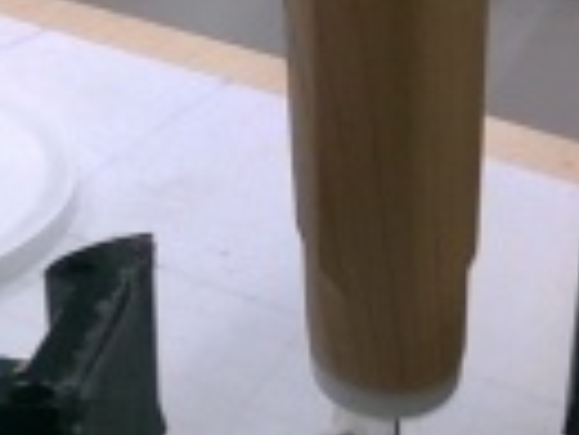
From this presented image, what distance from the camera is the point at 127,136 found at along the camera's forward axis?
492 millimetres

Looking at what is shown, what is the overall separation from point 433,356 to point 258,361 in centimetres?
26.3

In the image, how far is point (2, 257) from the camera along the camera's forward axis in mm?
366

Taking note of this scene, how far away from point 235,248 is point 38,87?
0.183 m

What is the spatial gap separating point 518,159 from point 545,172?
19 millimetres

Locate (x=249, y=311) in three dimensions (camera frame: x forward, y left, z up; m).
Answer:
(0.376, 0.016, -0.037)

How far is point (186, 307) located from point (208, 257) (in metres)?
0.038

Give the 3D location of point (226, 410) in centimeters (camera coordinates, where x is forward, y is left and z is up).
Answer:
(32.4, 2.1, -6.5)

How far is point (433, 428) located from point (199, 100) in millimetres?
272

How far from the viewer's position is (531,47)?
9.418ft

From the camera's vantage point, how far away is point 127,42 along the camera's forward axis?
2.088 ft

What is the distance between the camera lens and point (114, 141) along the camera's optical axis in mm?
487

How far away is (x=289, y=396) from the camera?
33.5cm

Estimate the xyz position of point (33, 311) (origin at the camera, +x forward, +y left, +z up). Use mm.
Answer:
(356, 94, -35)

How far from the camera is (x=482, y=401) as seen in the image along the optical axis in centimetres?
34.8

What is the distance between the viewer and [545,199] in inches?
19.65

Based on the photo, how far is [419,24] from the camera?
0.261 ft

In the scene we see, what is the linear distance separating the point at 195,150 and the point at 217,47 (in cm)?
17.0
